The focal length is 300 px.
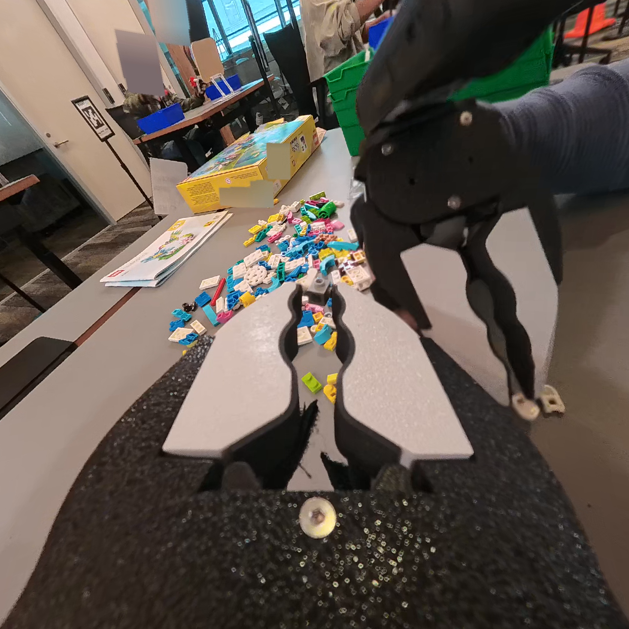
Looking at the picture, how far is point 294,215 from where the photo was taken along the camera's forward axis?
1.455ft

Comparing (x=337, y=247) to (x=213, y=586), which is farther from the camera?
(x=337, y=247)

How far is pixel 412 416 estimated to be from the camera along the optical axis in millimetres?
71

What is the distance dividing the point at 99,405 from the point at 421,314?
29.1 cm

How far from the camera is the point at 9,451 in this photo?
27.0cm

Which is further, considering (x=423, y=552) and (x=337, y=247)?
(x=337, y=247)

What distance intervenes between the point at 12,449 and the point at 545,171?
49.4 centimetres

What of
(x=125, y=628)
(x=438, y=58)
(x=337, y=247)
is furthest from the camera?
(x=337, y=247)

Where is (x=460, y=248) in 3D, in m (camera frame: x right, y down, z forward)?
(0.083, -0.038, 0.171)

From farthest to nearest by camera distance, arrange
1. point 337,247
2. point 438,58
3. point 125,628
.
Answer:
point 337,247
point 438,58
point 125,628

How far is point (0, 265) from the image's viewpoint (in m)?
2.981

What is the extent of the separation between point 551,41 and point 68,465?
0.640 meters

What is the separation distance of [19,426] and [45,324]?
0.211 meters

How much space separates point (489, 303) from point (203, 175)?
1.712ft

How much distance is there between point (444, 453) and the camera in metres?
0.064

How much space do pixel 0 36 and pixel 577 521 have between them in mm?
4774

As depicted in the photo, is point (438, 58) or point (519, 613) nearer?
point (519, 613)

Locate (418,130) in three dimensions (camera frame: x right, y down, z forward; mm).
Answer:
(52, -91, 147)

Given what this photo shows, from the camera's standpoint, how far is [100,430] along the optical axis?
25.4cm

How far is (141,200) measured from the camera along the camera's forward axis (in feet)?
13.098

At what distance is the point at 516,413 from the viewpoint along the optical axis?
154mm

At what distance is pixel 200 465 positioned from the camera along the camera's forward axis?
6.2 cm

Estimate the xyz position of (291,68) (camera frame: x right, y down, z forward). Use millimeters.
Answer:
(-146, -1553, 1858)
